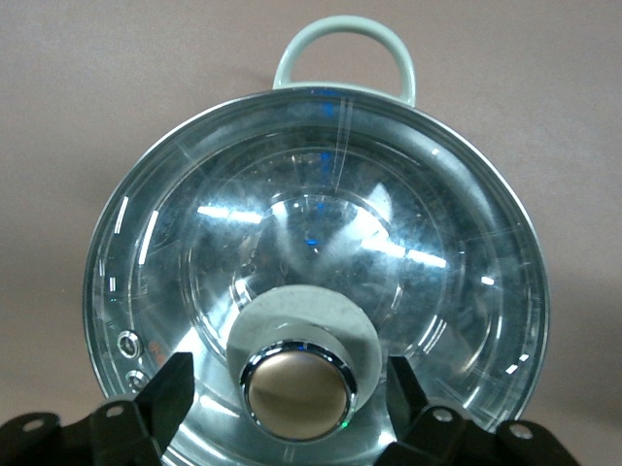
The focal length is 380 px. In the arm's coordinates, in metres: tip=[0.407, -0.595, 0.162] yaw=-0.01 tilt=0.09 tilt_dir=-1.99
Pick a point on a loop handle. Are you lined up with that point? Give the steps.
Loop handle: at (357, 24)
Spot straight below the gripper: (290, 379)
Error right in the picture ≈ 0.033 m
Error up in the picture ≈ 0.157 m
Picture right, in the arm's axes = (cos(yaw), sin(yaw)) = (cos(-0.01), sin(-0.01)) = (1.000, -0.010)
Picture up, in the arm's axes = (-sin(yaw), cos(yaw)) = (0.010, 1.000)
Move = error right × picture right + error up × picture up = 0.033 × (1.000, -0.010) + 0.157 × (0.010, 1.000) = (0.035, 0.157) m
New position = tip + move = (0.407, -0.595) + (0.035, 0.157) = (0.442, -0.438) m
Length of the move = √(0.035² + 0.157²) = 0.161 m
Lined up (within 0.02 m)? 0.161 ≥ 0.02, so no
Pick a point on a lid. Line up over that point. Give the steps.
Lid: at (335, 189)
Spot straight below the gripper: (290, 379)
Error right in the picture ≈ 0.022 m
Error up in the picture ≈ 0.079 m
Picture right, in the arm's axes = (cos(yaw), sin(yaw)) = (cos(-0.01), sin(-0.01)) = (1.000, -0.010)
Picture up, in the arm's axes = (-sin(yaw), cos(yaw)) = (0.010, 1.000)
Move = error right × picture right + error up × picture up = 0.022 × (1.000, -0.010) + 0.079 × (0.010, 1.000) = (0.023, 0.079) m
New position = tip + move = (0.407, -0.595) + (0.023, 0.079) = (0.430, -0.516) m
Length of the move = √(0.023² + 0.079²) = 0.082 m
Already lined up (within 0.02 m)? 0.082 ≥ 0.02, so no
